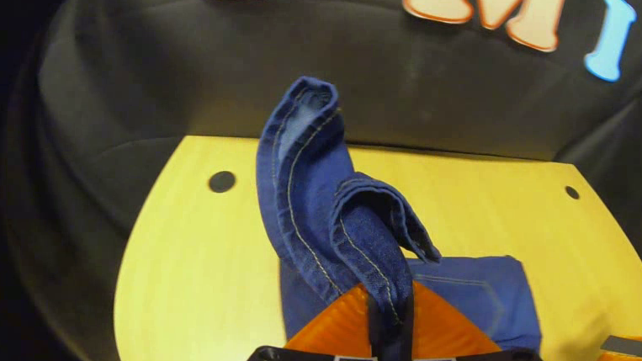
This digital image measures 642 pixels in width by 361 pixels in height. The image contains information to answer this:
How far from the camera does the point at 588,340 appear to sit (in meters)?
0.190

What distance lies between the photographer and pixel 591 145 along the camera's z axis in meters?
0.463

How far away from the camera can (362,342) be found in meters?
0.078

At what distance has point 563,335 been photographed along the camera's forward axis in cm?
21.8

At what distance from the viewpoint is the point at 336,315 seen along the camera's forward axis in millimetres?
97

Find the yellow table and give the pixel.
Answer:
(196,273)

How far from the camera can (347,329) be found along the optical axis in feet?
0.284

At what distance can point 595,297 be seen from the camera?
0.820 ft
